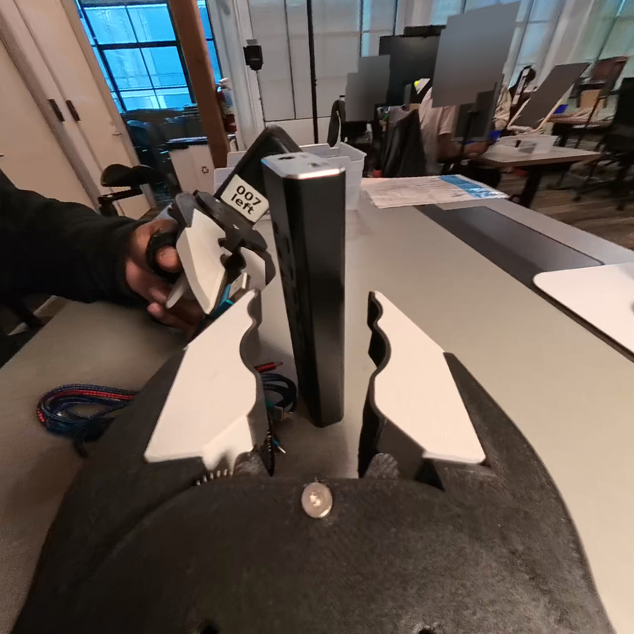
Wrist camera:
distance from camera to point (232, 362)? 9 cm
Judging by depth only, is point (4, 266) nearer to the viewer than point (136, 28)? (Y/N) Y
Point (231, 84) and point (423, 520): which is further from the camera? point (231, 84)
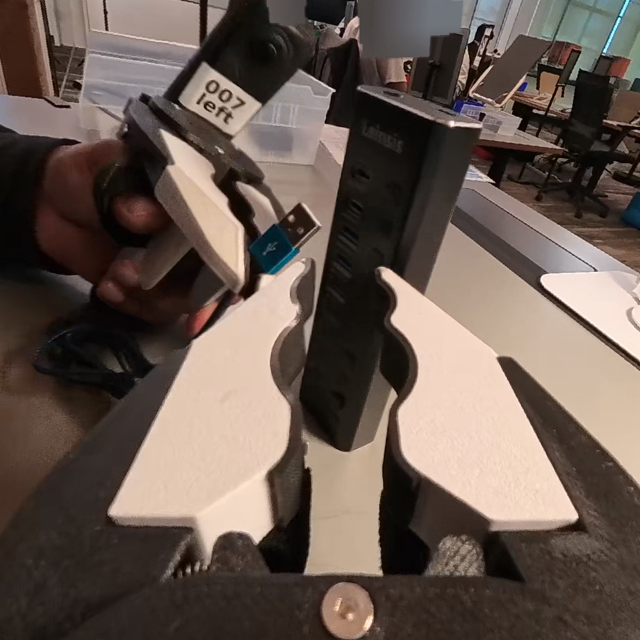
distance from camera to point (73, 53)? 469 cm
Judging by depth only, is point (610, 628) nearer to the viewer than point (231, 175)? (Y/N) Y
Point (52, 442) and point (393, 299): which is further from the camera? point (52, 442)
